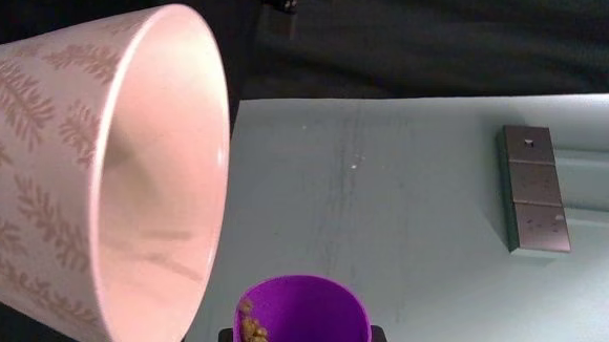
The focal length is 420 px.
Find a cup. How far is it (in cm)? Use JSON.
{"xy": [82, 133], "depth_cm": 10.3}
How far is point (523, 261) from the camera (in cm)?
73.5
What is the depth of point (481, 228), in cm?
76.7
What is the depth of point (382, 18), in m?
0.805
